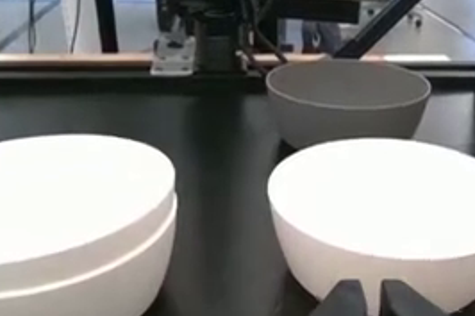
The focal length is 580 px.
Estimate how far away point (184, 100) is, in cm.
65.4
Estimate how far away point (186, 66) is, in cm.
71.9
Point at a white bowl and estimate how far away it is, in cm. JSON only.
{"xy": [393, 209], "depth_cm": 42.5}
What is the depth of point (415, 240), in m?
0.412
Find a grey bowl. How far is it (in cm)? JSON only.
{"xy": [334, 113], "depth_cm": 48.7}
